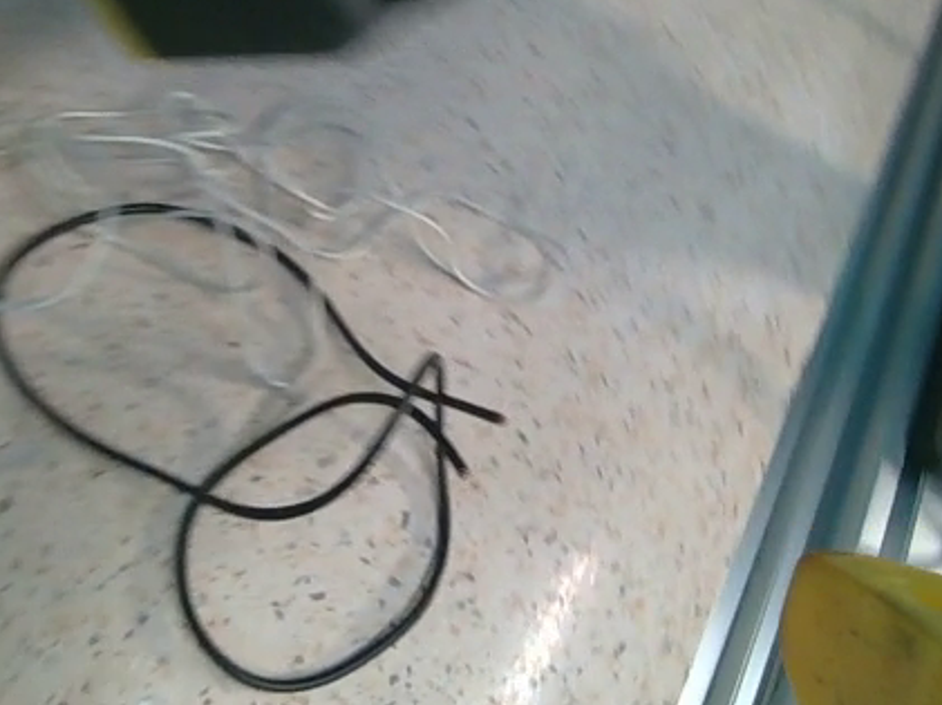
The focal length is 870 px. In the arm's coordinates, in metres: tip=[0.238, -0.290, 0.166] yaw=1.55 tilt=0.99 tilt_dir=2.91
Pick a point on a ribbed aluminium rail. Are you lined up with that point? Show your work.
Ribbed aluminium rail: at (842, 417)
Spot straight below the gripper: (177, 675)
Error right in the picture ≈ 0.230 m
Error up in the picture ≈ 0.091 m
Picture right, in the arm's axes = (cos(yaw), sin(yaw)) = (cos(1.55), sin(1.55)) = (0.021, 1.000)
Picture up, in the arm's axes = (-sin(yaw), cos(yaw)) = (-1.000, 0.021)
Move = error right × picture right + error up × picture up = 0.230 × (0.021, 1.000) + 0.091 × (-1.000, 0.021) = (-0.086, 0.232) m
Goal = tip + move = (0.238, -0.290) + (-0.086, 0.232) = (0.152, -0.058) m
Length of the move = √((-0.086)² + 0.232²) = 0.247 m
Lined up (within 0.02 m)? 0.247 ≥ 0.02, so no
